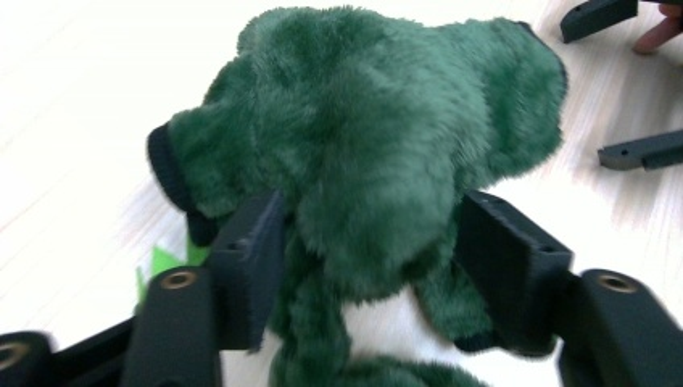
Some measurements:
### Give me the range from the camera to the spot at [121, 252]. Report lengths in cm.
16.8 cm

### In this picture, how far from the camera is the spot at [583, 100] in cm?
22.5 cm

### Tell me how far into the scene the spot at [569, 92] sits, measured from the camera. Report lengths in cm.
22.6 cm

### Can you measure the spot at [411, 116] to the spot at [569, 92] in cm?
18.5 cm

